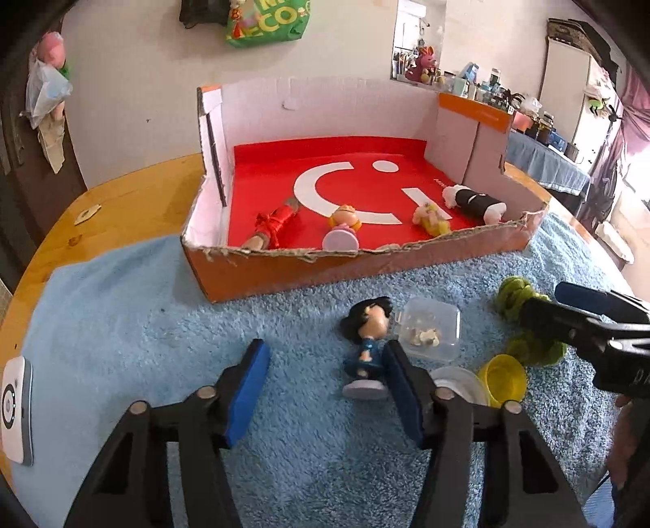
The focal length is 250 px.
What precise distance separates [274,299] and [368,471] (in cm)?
10.6

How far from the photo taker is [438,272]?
163 mm

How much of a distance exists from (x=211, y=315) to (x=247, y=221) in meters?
0.092

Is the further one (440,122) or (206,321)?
(440,122)

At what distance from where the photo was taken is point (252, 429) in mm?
97

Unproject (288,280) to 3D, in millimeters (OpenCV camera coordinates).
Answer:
(-20, 0, 139)

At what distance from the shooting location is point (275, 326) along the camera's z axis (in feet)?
0.439

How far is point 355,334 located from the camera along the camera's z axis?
0.412 feet

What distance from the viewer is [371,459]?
0.293 ft

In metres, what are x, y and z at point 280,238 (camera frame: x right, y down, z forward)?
(-0.032, -0.031, 0.179)

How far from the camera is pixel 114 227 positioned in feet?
0.688

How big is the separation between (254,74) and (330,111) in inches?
42.79

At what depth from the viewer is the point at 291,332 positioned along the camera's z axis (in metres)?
0.132

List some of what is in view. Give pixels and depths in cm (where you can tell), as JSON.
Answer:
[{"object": "yellow cap", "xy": [501, 379], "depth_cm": 10.7}, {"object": "low open cardboard box", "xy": [365, 265], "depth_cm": 14.1}, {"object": "small clear plastic container", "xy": [431, 333]}, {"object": "round wooden table", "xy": [133, 202], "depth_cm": 24.5}]

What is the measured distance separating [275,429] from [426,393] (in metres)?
0.068

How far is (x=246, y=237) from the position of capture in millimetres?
182

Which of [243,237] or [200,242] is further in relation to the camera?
[243,237]

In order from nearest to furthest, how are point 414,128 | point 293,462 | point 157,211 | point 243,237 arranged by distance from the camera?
1. point 293,462
2. point 243,237
3. point 157,211
4. point 414,128
